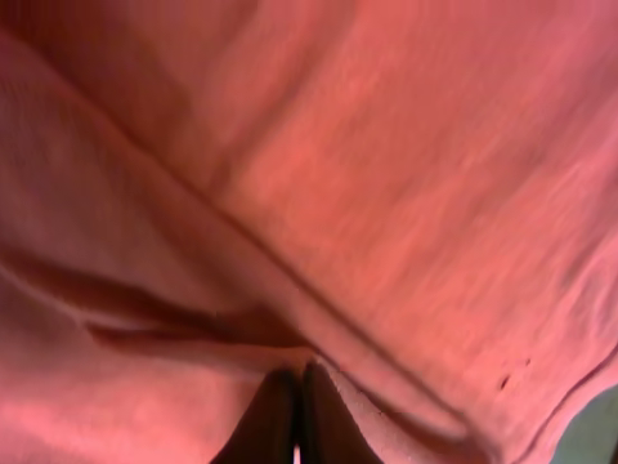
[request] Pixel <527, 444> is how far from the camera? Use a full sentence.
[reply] The distance from the camera to pixel <527, 444> is 15.3 centimetres.
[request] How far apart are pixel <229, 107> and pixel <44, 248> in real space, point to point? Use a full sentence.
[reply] As the crow flies, pixel <229, 107> to pixel <44, 248> is 4.9 centimetres.
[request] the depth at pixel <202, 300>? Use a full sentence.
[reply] Seen from the camera, pixel <202, 300> lies at a depth of 9.8 centimetres.
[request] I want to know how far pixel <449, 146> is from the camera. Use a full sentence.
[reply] The image puts pixel <449, 146> at a depth of 11.2 centimetres.
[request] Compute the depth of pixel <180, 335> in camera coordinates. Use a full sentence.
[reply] In camera coordinates, pixel <180, 335> has a depth of 9.9 centimetres.
